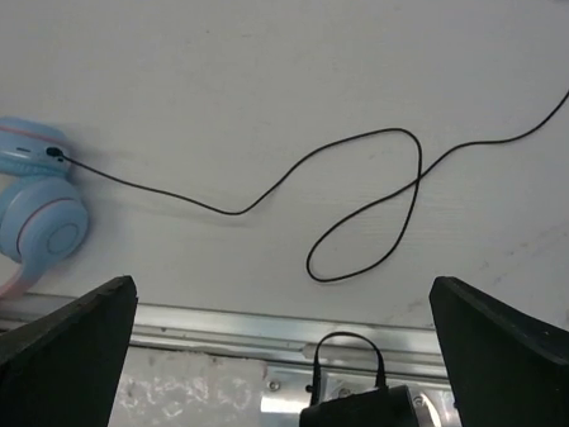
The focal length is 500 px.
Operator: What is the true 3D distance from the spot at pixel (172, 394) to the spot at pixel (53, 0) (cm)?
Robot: About 44.5 cm.
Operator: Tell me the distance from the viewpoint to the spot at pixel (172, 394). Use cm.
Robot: About 44.2 cm.
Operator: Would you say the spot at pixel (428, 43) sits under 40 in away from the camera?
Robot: Yes.
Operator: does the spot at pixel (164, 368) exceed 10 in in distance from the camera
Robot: Yes.
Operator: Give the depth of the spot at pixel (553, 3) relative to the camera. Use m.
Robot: About 0.446 m.
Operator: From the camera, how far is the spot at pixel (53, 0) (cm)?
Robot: About 55.3 cm.
